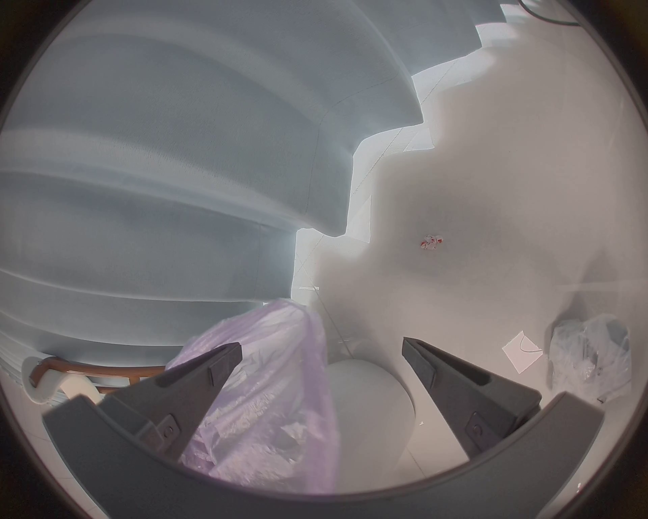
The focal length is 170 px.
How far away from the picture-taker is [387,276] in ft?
0.863

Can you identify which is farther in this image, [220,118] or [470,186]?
[470,186]

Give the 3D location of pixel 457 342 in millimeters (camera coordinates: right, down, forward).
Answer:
(172, 106, 175)

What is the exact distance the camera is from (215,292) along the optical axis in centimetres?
25.8

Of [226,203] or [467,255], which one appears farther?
[226,203]

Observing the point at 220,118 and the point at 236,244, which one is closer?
the point at 220,118

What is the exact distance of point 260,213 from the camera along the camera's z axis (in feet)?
0.960

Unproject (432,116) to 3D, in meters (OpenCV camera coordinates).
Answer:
(0.192, -0.249, 0.220)

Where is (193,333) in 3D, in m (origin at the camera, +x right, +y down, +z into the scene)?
(-0.299, 0.171, 0.330)

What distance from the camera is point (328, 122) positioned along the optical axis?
23.7 centimetres

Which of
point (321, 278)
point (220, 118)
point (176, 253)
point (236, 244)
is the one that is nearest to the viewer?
point (220, 118)

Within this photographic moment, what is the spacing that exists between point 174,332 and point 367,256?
17.27 inches

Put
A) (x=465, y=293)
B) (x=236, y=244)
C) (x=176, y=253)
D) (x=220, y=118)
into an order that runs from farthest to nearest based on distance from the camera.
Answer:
1. (x=236, y=244)
2. (x=176, y=253)
3. (x=465, y=293)
4. (x=220, y=118)

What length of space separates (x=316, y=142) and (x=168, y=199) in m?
0.239

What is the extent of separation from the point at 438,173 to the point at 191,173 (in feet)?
1.017

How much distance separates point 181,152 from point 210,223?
158mm

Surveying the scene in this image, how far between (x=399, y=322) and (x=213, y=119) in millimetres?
343

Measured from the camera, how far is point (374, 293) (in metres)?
0.276

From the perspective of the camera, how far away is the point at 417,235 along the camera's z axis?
0.236 metres

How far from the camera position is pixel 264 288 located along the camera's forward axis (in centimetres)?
32.4

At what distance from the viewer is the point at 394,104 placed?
7.34 inches

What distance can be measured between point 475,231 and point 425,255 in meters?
0.076

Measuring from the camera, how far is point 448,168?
0.674ft
